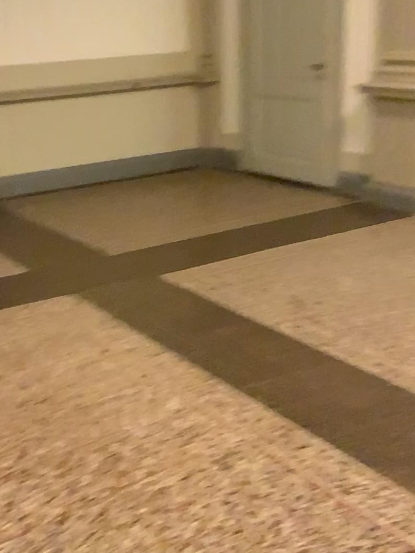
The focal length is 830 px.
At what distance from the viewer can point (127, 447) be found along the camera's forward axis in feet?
9.53

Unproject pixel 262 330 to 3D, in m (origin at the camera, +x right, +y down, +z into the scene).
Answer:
(0.26, 0.25, 3.90)

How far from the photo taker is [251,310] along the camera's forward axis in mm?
4128

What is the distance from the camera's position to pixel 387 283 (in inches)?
177

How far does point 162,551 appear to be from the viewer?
93.4 inches

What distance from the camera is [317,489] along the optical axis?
2662 millimetres

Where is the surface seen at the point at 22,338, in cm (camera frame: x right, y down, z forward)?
(-86, 29, 383)

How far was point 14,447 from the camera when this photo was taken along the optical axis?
9.53ft

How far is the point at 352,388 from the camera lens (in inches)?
131

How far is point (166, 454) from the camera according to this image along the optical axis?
2.86 meters

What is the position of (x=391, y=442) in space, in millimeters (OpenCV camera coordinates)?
(620, 562, 2918)

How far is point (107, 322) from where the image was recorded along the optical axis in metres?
3.99
